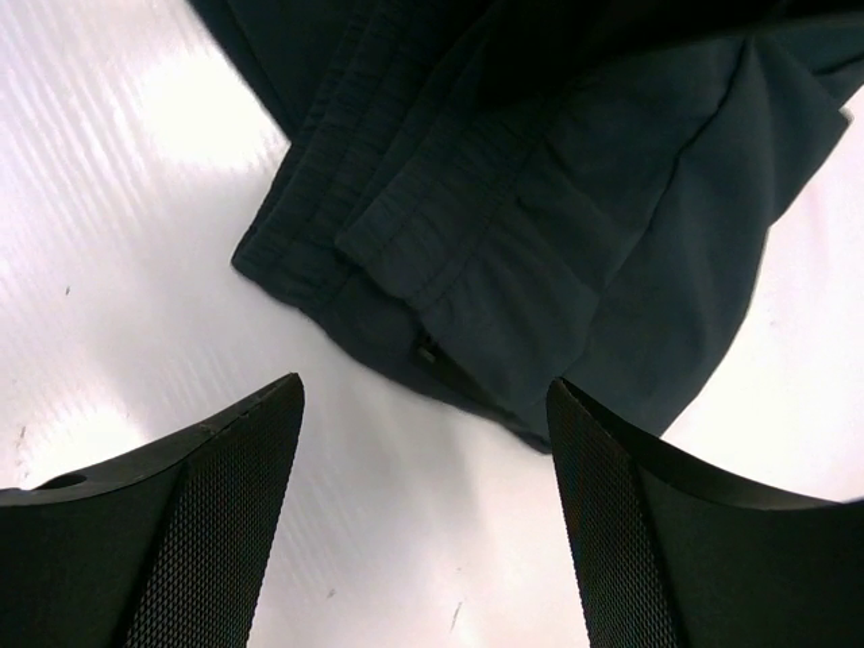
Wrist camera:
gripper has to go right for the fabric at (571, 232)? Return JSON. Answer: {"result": true}
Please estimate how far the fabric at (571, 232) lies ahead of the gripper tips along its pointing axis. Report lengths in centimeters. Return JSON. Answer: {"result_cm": 7.6}
